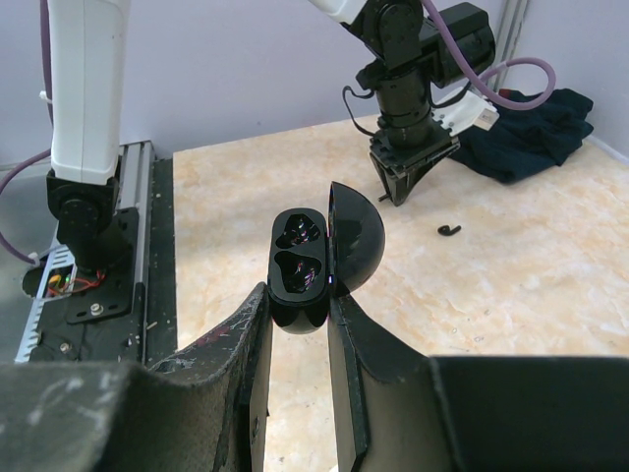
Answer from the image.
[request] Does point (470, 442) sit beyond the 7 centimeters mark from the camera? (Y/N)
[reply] N
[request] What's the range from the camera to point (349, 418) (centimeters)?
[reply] About 8.6 centimeters from the camera.
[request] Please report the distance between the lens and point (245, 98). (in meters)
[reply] Somewhere near 0.733 meters.
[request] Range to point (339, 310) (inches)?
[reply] It's 4.5 inches away.
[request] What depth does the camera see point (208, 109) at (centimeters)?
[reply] Roughly 72.8 centimeters from the viewpoint.
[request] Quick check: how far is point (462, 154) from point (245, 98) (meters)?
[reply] About 0.410 meters.
